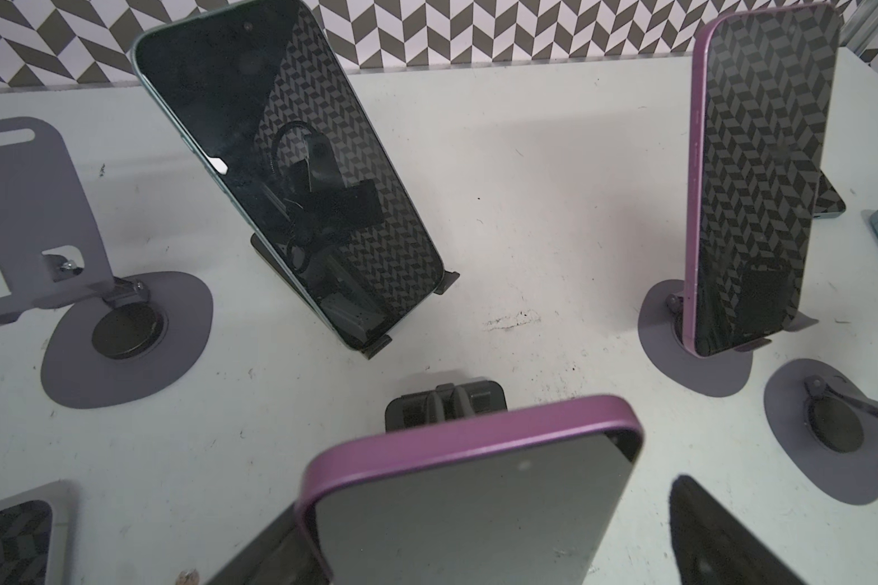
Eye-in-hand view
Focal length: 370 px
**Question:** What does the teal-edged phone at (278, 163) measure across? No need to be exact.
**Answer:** Close to 3 in.

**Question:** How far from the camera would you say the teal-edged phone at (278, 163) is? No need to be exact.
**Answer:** Roughly 7 in from the viewpoint.

